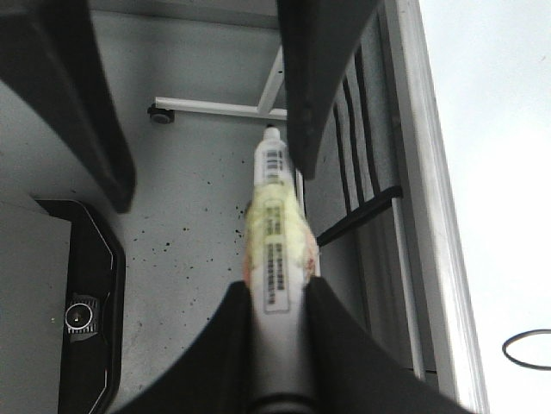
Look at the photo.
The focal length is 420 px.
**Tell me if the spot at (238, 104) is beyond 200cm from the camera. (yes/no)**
No

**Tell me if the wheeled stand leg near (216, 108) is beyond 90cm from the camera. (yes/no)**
Yes

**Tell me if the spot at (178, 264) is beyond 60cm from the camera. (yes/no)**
Yes

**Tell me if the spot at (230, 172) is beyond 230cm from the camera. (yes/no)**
No

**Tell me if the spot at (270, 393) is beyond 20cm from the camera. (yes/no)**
No

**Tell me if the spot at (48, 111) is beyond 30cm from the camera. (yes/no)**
No

